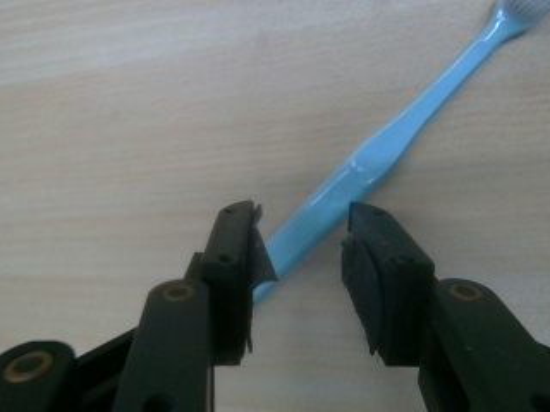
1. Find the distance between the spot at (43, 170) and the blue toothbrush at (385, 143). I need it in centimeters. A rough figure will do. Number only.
14
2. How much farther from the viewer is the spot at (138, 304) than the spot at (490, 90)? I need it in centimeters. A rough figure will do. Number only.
5
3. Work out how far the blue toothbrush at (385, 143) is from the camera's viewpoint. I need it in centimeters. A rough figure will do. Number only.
12
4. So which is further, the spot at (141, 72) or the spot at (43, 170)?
spot at (43, 170)
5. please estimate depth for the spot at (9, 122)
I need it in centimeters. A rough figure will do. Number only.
15
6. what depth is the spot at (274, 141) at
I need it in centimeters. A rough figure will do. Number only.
13
